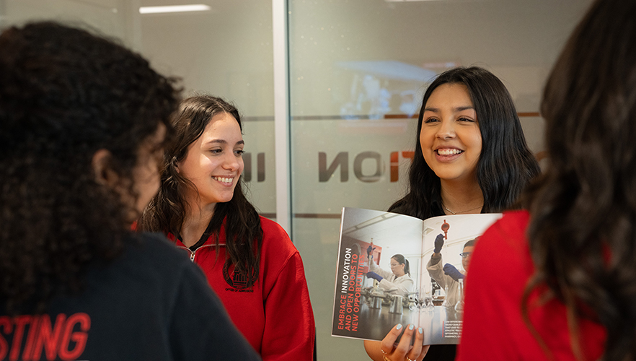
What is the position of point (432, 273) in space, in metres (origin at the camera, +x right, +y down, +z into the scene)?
(0.30, 0.24, 1.27)

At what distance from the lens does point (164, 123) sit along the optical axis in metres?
0.75

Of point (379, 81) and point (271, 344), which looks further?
point (379, 81)

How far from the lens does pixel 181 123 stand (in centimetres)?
176

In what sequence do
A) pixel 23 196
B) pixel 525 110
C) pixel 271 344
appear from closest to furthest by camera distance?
pixel 23 196, pixel 271 344, pixel 525 110

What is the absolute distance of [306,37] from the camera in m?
2.72

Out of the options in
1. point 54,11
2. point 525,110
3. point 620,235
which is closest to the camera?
point 620,235

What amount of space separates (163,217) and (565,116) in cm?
148

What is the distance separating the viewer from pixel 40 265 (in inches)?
24.5

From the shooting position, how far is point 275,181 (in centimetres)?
278

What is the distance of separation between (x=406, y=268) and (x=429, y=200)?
1.47 feet

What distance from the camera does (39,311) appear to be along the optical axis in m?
0.63

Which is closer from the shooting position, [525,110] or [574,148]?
[574,148]

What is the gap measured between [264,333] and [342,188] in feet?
4.06

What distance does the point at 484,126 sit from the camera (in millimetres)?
1517

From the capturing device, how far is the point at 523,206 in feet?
2.13

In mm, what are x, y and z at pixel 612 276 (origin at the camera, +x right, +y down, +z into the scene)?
(313, 102, 513)

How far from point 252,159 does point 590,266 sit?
237 centimetres

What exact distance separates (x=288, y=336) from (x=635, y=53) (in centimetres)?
139

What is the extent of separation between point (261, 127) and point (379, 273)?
1.65 metres

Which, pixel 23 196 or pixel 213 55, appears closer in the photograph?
pixel 23 196

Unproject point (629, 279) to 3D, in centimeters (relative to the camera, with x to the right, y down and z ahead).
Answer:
(33, 10, 51)

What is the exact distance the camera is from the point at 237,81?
2785mm
